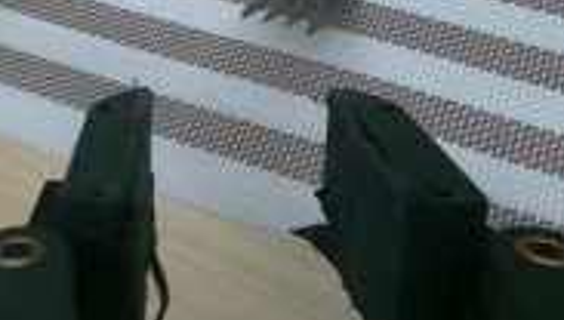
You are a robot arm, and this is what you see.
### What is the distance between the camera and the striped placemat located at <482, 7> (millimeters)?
Approximately 186 mm

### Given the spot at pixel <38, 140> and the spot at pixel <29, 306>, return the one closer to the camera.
The spot at pixel <29, 306>

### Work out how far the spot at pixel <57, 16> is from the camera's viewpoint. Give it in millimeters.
Approximately 187 mm

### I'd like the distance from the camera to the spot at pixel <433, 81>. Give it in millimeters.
Approximately 178 mm

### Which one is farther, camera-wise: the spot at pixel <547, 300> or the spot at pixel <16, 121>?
The spot at pixel <16, 121>

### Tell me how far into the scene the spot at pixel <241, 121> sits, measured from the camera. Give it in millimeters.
Approximately 173 mm

